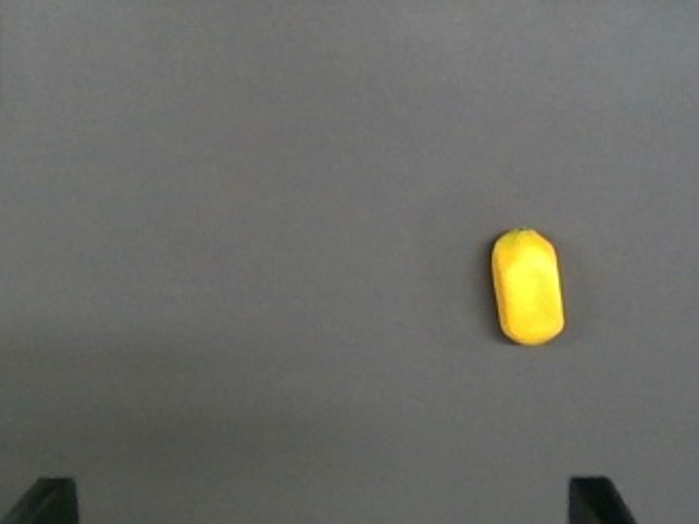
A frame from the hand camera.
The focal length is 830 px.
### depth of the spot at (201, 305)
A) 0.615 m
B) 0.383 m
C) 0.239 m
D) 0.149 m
A

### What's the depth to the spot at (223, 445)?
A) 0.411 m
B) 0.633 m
B

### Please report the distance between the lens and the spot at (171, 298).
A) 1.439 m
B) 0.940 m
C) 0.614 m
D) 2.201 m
C

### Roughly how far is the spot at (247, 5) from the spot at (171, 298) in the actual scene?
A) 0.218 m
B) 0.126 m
A

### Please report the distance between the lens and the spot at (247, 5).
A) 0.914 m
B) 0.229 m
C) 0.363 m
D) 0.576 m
D

